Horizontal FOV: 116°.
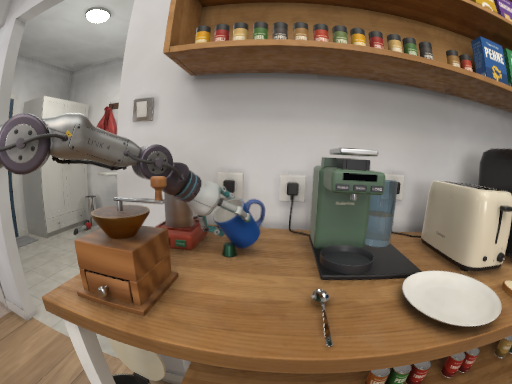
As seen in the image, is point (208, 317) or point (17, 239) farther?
point (17, 239)

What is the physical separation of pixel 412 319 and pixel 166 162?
477mm

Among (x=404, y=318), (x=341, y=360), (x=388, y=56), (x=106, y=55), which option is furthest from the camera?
(x=106, y=55)

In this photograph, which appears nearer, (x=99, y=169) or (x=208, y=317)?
(x=208, y=317)

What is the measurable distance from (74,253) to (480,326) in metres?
3.346

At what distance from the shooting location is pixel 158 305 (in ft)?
1.136

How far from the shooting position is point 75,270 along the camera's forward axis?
6.613 feet

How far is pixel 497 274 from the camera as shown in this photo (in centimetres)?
37.6

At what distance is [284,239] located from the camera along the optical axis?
696 millimetres

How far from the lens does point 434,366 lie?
713 mm

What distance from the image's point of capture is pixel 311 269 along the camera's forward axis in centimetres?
50.3

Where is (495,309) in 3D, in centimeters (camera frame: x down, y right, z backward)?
(19.1, 39.0, -24.5)

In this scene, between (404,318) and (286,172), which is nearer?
(404,318)

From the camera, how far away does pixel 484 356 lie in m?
0.650

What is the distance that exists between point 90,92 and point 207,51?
161.06 inches

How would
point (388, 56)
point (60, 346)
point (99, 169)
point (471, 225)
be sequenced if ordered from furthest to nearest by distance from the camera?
point (99, 169), point (60, 346), point (388, 56), point (471, 225)

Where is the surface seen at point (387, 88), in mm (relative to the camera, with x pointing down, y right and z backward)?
(-345, 439, -715)

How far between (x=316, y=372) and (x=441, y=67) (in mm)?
737

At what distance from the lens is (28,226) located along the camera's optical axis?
2.729 meters

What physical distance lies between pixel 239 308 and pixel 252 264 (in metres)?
0.169

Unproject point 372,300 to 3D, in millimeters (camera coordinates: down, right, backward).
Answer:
(184, 198, -370)

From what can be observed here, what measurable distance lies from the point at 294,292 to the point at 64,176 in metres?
3.953

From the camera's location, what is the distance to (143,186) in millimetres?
853
